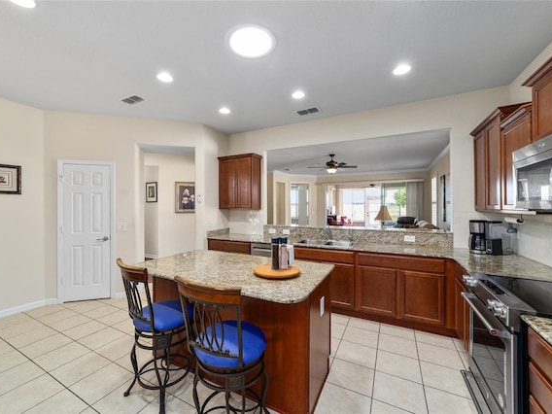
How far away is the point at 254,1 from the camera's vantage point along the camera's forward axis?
162 cm

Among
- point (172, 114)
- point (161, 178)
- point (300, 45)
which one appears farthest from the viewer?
point (161, 178)

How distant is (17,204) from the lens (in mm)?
3218

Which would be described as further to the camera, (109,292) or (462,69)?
(109,292)

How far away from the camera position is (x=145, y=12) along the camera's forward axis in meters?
1.69

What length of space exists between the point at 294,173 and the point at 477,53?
6.61 meters

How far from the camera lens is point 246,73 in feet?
8.27

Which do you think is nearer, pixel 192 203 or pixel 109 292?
pixel 109 292

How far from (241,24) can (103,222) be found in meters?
3.40

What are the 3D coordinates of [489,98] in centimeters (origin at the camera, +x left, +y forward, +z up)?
(-245, 296, 125)

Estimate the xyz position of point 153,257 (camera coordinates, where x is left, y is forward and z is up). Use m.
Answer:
(2.97, 5.87, -1.21)

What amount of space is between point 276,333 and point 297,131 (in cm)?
326

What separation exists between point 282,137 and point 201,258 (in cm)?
263

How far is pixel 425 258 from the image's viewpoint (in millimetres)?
2789

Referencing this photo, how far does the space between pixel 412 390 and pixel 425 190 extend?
7093 millimetres

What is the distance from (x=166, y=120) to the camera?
13.0 feet

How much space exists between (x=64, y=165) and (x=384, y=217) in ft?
24.8

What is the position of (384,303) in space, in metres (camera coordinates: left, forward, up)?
(-1.27, 2.97, -1.14)

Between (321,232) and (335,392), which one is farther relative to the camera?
(321,232)

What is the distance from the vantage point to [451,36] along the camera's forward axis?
6.59 ft

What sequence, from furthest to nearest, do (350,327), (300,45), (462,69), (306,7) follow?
(350,327)
(462,69)
(300,45)
(306,7)

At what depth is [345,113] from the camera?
3.67m

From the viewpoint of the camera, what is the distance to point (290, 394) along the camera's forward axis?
163 centimetres
